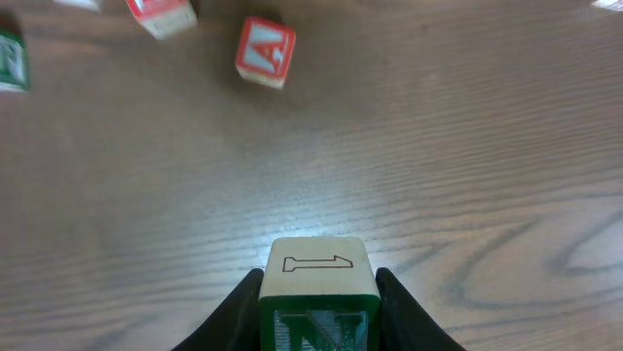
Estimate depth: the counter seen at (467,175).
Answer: That's 24.5 centimetres.
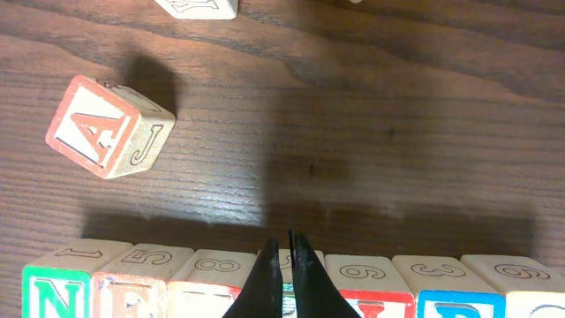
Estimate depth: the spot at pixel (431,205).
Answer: That's 12.7 centimetres.
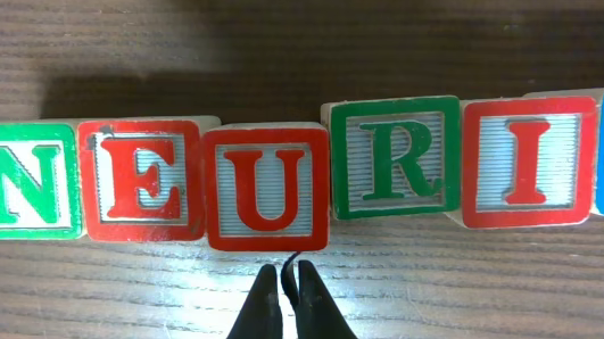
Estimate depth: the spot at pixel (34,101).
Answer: That's 11.2 centimetres.
